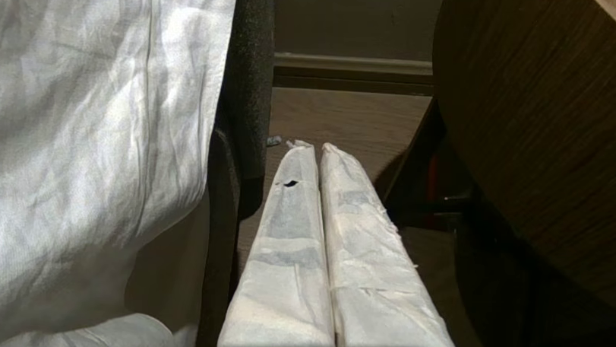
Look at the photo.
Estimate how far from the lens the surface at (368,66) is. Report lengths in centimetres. 87.6 cm.
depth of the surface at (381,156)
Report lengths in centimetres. 88.4 cm.
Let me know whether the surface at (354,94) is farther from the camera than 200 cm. No.
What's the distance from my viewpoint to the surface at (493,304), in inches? 29.4 in.
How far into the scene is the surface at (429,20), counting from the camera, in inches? 30.9 in.
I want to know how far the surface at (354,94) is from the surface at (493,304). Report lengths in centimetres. 42.4 cm.
